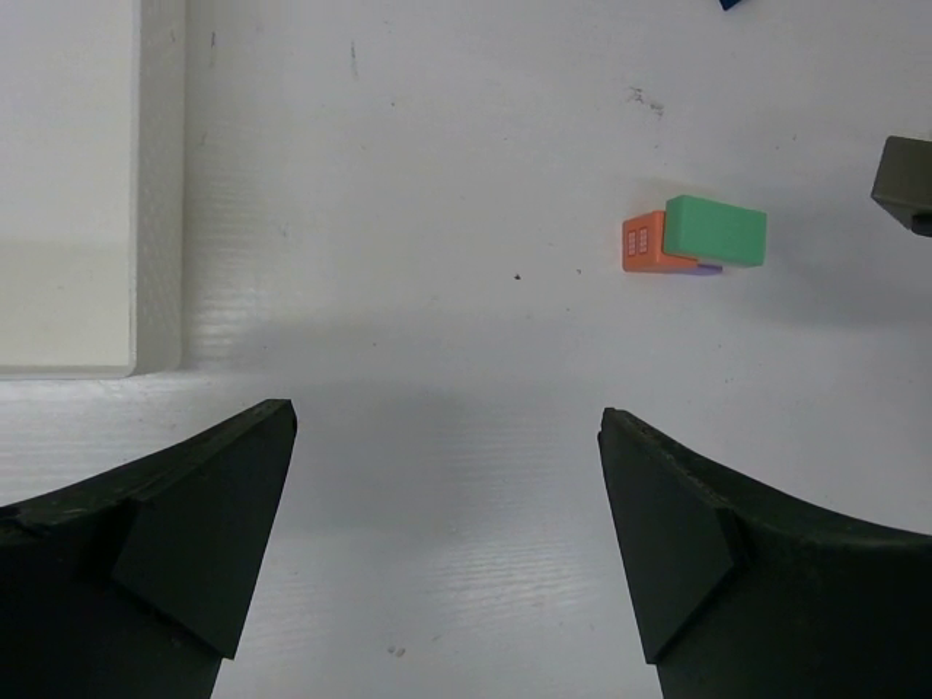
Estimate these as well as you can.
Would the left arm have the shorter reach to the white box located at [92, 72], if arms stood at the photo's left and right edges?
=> yes
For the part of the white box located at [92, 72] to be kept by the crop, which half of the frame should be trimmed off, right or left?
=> right
